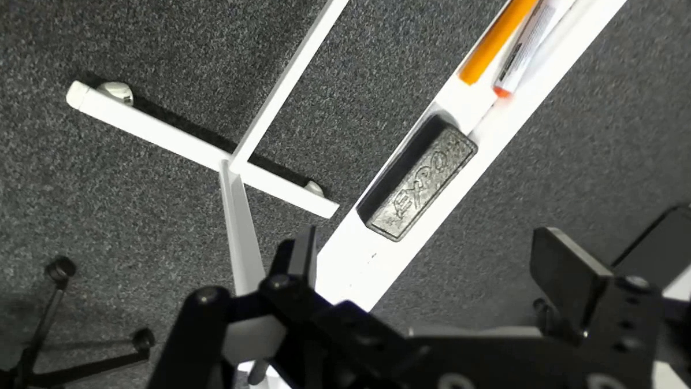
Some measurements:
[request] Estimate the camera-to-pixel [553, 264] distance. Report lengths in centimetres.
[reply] 14.7
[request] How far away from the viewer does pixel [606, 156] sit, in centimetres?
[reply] 154.1
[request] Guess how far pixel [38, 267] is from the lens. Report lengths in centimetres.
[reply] 113.1
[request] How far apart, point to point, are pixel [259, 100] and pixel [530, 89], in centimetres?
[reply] 76.9
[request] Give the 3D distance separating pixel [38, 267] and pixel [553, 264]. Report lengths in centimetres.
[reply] 134.0
